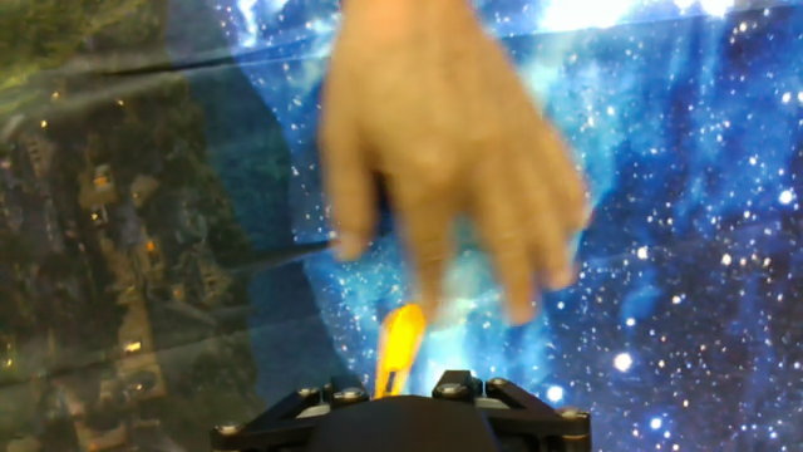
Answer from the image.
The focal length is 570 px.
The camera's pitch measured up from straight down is 4 degrees.
